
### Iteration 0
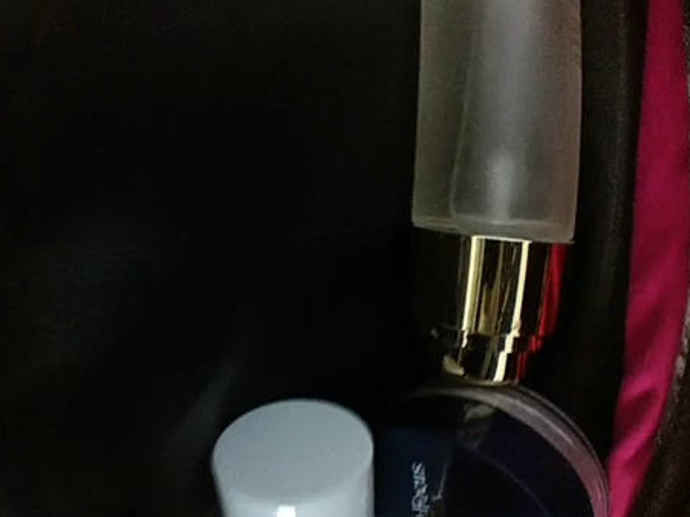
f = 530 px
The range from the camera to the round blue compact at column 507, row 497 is 89 millimeters.
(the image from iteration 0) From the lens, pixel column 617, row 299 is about 104 millimeters away.

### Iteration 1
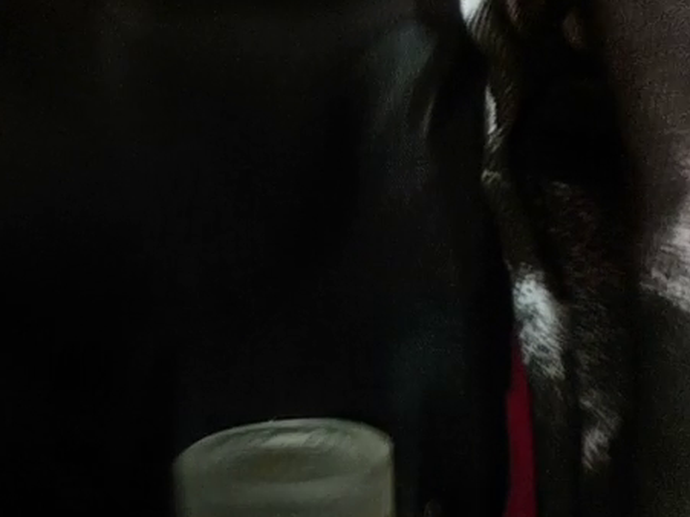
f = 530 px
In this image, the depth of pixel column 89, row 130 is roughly 80 millimeters.

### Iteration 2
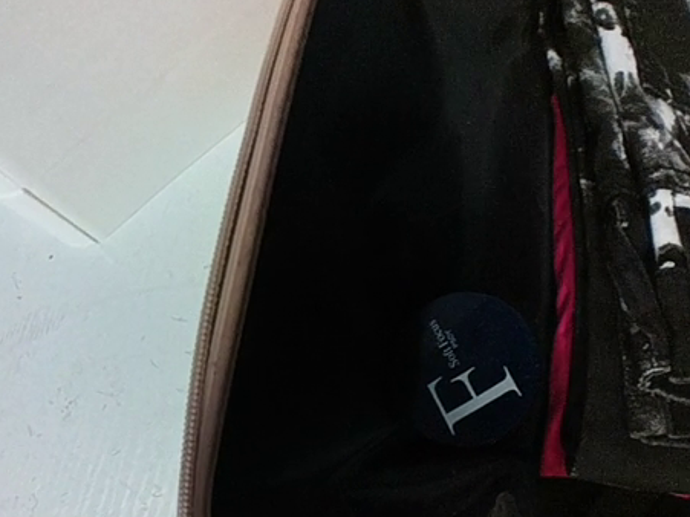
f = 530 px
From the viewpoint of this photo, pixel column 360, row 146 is 226 millimeters away.
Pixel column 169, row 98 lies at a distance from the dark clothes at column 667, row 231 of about 207 millimeters.
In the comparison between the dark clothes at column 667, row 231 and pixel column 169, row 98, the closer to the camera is the dark clothes at column 667, row 231.

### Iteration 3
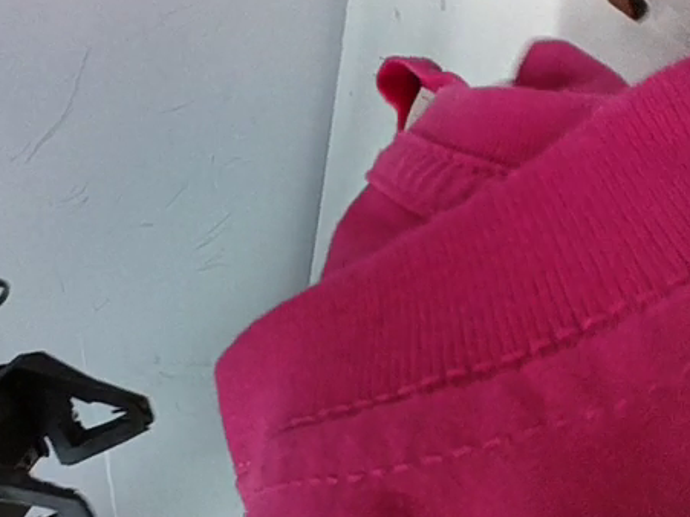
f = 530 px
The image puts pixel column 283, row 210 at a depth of 564 millimeters.
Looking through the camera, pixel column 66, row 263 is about 456 millimeters away.
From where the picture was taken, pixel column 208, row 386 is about 583 millimeters away.
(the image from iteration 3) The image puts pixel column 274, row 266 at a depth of 580 millimeters.
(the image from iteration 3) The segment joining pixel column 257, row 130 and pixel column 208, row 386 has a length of 294 millimeters.
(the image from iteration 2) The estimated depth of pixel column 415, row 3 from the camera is 277 millimeters.
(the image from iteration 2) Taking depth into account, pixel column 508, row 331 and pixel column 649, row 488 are 85 millimeters apart.
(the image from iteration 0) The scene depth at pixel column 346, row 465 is 88 millimeters.
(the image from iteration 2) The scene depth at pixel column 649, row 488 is 161 millimeters.
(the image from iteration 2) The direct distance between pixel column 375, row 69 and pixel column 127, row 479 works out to 232 millimeters.
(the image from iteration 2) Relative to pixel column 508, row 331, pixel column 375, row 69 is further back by 34 millimeters.
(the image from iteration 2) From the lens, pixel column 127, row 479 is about 227 millimeters away.
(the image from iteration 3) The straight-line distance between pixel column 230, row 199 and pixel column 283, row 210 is 63 millimeters.
